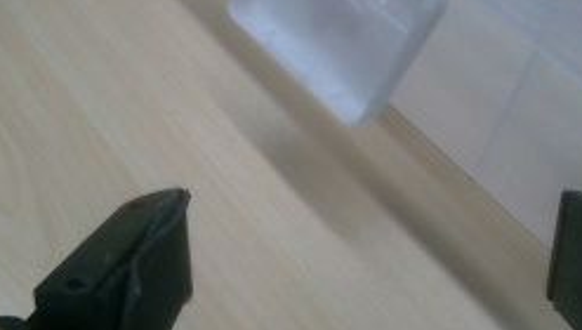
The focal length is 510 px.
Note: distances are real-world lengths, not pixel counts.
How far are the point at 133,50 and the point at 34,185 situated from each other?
75mm

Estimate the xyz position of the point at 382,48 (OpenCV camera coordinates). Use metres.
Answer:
(0.027, -0.034, 0.149)

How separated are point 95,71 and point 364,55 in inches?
5.65

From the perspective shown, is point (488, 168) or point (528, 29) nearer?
point (528, 29)

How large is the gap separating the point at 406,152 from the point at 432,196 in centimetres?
2.2

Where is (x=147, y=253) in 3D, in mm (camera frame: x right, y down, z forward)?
(-22, 13, 79)

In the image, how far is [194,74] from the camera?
0.238m

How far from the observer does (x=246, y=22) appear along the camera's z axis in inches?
7.13

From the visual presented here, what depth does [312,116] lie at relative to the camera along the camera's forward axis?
0.731 ft

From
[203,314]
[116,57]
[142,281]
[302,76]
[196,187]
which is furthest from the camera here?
[116,57]

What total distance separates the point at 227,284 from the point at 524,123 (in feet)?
0.424

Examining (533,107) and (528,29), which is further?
(533,107)

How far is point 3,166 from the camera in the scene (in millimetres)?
228

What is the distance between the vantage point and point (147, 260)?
79 mm

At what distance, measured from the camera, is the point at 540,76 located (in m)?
0.155

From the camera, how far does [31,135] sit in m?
0.233

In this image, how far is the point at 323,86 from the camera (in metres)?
0.164

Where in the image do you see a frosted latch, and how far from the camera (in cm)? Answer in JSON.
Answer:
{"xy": [335, 8], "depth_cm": 16.3}
